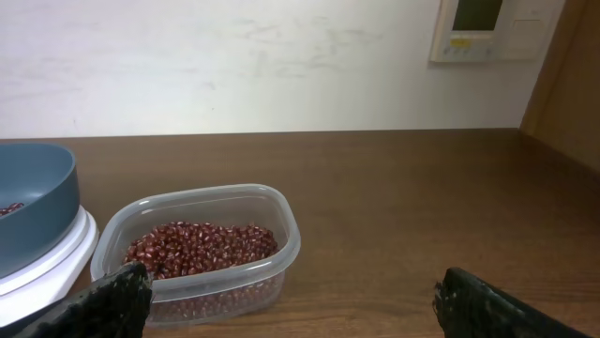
Input: left/right distance from the fingertips to the bowl located at 38,172
Use cm.
Output: left: 28.9 cm
Input: In gripper terms, how much left/right and up/down until the tool tip points at the scale located at 32,287? Use cm.
Output: left: 23.0 cm, then down: 13.1 cm
Input: How far must you still advance to be level with the bowl located at 38,172? Use cm.
Output: 22.9 cm
